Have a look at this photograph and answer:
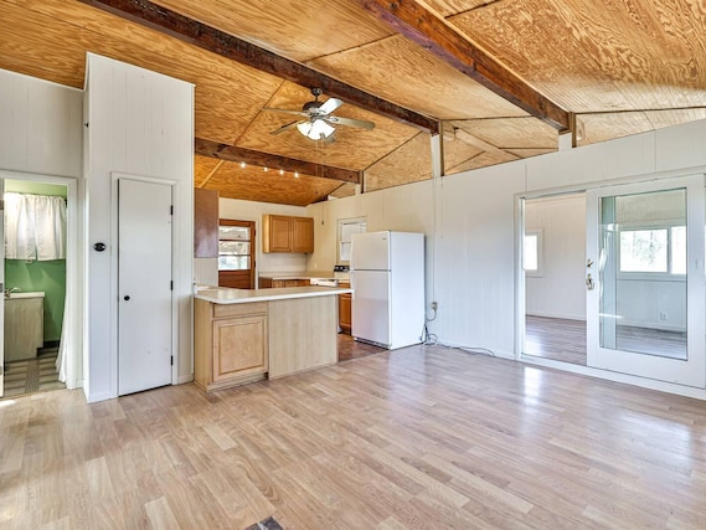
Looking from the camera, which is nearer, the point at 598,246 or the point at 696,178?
the point at 696,178

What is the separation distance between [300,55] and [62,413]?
149 inches

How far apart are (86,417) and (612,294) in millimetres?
5082

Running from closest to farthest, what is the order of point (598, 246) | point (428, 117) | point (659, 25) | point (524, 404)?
point (659, 25), point (524, 404), point (598, 246), point (428, 117)

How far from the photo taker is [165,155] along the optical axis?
12.2 ft

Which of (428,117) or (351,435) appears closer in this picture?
(351,435)

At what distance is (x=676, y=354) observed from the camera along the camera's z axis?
3.37 m

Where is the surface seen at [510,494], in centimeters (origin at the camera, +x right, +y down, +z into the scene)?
(85, 123, 196)

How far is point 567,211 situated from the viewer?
740cm

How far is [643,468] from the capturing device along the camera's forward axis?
85.1 inches

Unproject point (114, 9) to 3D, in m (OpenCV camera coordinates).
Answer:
(-1.69, -1.82, 2.67)

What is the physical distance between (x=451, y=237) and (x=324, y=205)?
3.34 meters

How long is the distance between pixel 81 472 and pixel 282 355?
1.96 m

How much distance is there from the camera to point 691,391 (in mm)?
3245

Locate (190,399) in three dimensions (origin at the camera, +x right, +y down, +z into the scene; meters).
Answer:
(-1.47, 1.21, 3.38)

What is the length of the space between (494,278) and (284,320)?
8.82 ft

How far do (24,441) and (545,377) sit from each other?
4491mm

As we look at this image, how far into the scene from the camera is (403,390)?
353 cm

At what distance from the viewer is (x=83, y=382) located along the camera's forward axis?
3.68m

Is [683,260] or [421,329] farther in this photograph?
[421,329]

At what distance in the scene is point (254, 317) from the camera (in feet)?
12.4

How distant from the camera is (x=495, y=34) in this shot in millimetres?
2826

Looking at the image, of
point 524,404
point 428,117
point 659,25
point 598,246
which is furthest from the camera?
point 428,117
